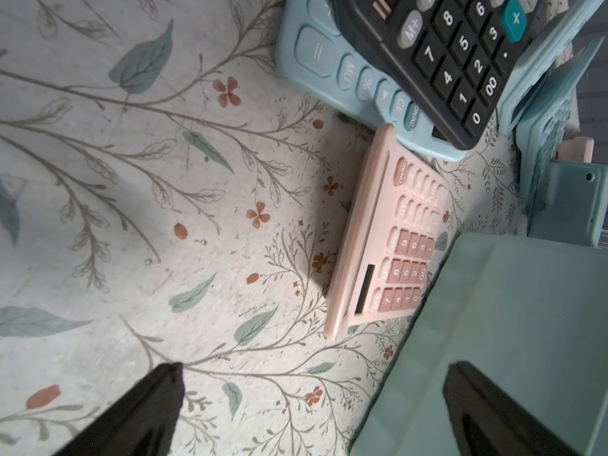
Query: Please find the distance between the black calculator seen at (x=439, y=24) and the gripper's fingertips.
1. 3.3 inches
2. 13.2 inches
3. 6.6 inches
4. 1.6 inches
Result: 3
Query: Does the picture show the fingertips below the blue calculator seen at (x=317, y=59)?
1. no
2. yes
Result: 2
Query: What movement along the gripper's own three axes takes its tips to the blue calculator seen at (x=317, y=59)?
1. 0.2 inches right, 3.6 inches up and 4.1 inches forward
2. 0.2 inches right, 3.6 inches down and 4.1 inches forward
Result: 1
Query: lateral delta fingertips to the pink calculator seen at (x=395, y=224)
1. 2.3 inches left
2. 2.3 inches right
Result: 2
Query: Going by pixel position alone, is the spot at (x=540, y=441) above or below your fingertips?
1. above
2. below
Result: 2
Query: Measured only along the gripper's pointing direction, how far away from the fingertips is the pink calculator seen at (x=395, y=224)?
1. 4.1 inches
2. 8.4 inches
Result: 1
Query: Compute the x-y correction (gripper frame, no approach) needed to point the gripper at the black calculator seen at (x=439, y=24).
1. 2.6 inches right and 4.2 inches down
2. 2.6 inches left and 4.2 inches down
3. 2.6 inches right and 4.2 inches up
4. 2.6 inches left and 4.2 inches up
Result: 3
